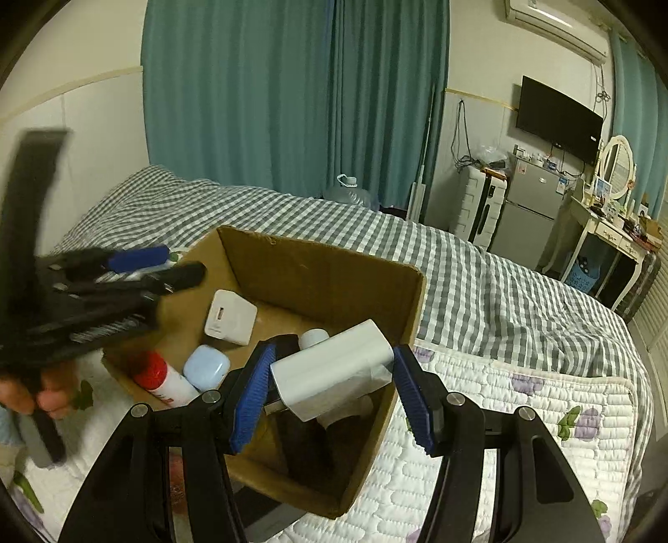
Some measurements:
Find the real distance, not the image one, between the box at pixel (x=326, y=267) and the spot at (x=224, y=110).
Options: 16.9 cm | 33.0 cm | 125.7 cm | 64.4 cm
125.7 cm
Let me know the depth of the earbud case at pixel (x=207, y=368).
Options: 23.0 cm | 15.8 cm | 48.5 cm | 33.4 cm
23.0 cm
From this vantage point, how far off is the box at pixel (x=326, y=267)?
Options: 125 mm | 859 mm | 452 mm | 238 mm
238 mm
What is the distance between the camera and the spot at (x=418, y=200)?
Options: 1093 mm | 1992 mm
1992 mm
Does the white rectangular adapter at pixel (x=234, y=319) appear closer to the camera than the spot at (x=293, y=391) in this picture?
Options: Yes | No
No
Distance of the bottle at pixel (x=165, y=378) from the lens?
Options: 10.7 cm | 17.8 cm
17.8 cm
